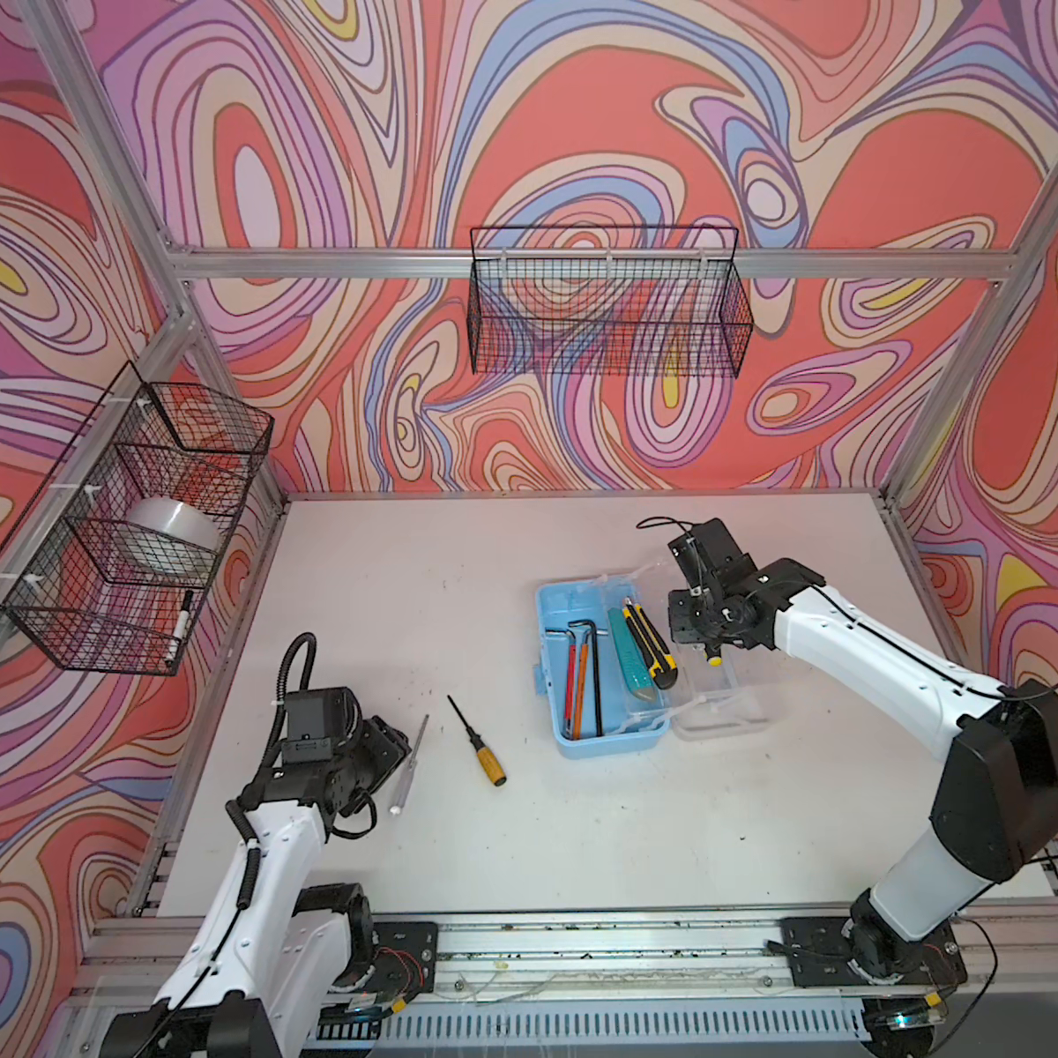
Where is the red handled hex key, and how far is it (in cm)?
(570, 663), 100.9 cm
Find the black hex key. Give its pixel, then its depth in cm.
(598, 681), 97.6 cm
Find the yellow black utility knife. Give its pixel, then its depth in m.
(662, 664), 0.900 m
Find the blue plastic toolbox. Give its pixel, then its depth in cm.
(606, 677), 99.5 cm
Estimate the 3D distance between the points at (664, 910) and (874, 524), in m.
0.80
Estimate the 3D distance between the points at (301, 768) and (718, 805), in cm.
53.5
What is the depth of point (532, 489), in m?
1.28
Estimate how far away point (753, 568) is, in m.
0.68
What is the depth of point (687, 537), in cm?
69.7
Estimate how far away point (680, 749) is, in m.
0.91
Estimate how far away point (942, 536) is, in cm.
113.2
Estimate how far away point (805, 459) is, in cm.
124.1
